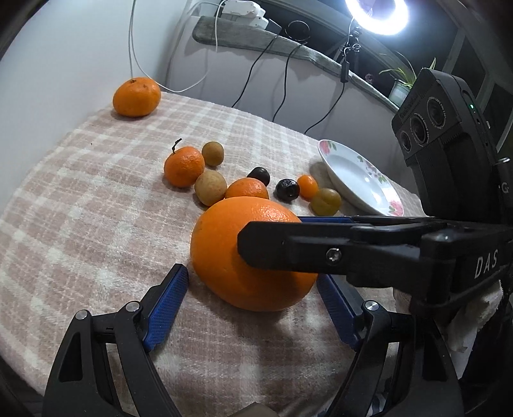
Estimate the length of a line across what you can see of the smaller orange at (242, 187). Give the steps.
Actual span ≈ 2.9 cm
Endpoints: (228, 187), (266, 188)
Apparent span = √((266 - 228)² + (188 - 187)²) = 38 px
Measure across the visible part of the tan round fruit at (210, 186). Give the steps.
Actual span ≈ 2.5 cm
Endpoints: (196, 195), (224, 179)
Apparent span = √((224 - 196)² + (195 - 179)²) = 32 px
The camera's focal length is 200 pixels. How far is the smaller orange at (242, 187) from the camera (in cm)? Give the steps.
Distance = focal length × actual span / apparent span = 200 × 2.9 / 38 = 15.3 cm
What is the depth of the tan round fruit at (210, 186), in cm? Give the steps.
Distance = focal length × actual span / apparent span = 200 × 2.5 / 32 = 15.6 cm
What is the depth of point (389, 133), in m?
0.512
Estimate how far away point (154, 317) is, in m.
0.068
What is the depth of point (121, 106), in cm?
19.2
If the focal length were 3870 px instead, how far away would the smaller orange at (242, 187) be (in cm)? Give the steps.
Distance = focal length × actual span / apparent span = 3870 × 2.9 / 38 = 295.3 cm
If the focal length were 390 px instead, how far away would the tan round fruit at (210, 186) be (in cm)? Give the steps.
Distance = focal length × actual span / apparent span = 390 × 2.5 / 32 = 30.5 cm
